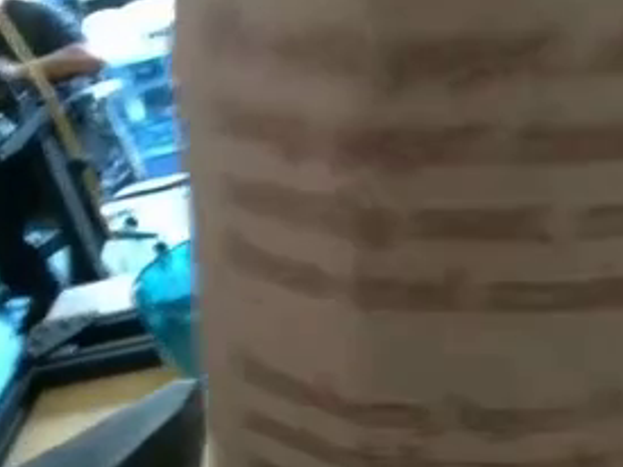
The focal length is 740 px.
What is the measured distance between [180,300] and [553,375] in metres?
0.326

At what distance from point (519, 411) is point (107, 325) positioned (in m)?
0.629

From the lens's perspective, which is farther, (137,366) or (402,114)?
(137,366)

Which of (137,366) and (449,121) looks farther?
(137,366)

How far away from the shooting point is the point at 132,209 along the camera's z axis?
2804 millimetres

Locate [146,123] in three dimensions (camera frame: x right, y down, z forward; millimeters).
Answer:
(-639, -422, 2910)

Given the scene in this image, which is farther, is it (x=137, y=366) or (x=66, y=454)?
(x=137, y=366)

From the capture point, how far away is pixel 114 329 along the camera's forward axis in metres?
0.659

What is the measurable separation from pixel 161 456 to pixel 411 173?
0.166 feet

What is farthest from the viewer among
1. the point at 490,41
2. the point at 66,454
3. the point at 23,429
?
the point at 23,429

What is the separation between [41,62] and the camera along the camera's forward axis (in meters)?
2.442

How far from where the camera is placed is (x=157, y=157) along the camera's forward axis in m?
2.917

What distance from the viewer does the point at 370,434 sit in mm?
72

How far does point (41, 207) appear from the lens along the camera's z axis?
2315 mm

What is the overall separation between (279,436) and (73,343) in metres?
0.617

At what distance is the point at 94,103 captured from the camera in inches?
101.64

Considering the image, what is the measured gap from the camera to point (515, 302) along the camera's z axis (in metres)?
0.065

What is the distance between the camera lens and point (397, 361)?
0.225ft

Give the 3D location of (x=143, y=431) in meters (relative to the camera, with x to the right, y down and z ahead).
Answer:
(-0.020, 0.023, 0.085)

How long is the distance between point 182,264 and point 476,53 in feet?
1.190

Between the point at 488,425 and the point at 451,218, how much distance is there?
0.023 meters

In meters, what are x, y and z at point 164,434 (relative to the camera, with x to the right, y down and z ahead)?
(-0.018, 0.024, 0.088)

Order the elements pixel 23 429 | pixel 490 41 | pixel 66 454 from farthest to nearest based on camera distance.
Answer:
pixel 23 429, pixel 66 454, pixel 490 41
